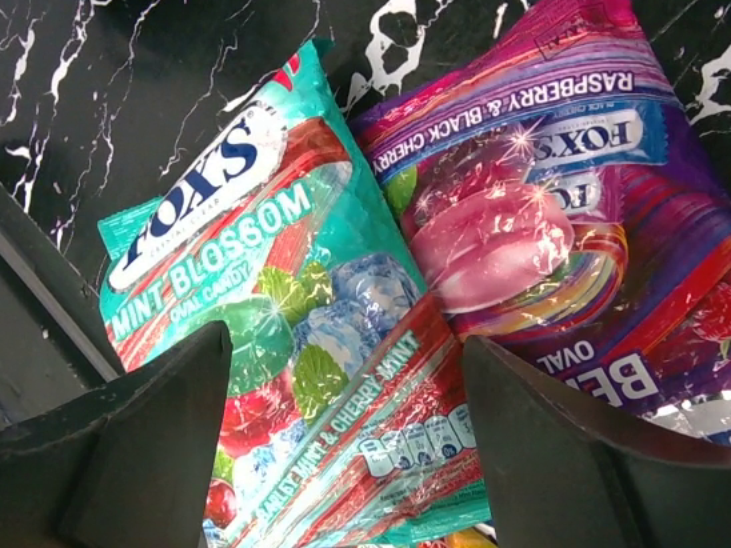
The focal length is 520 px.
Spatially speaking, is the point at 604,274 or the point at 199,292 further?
the point at 199,292

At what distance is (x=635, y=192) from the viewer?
0.424 feet

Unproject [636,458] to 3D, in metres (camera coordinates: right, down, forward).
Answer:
(0.032, 0.022, 0.063)

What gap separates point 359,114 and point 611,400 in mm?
128

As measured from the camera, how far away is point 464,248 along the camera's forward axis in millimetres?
152

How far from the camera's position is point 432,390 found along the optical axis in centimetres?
14.8

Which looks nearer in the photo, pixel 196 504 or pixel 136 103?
pixel 196 504

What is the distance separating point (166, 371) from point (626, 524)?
3.38 inches

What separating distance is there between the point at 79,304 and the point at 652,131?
0.270 meters

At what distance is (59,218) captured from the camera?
0.270 m

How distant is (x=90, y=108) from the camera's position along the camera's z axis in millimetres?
256

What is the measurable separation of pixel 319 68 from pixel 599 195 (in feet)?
0.311

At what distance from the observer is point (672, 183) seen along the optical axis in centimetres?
12.7

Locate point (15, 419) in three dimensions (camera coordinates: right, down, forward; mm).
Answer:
(-200, 83, 288)

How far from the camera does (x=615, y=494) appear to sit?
6.5 cm

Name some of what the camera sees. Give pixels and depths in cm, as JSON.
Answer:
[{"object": "teal bag", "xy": [303, 336], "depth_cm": 15.9}, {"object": "purple bag", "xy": [555, 230], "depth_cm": 13.8}]

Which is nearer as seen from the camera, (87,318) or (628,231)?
(628,231)

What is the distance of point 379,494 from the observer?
15.8 cm
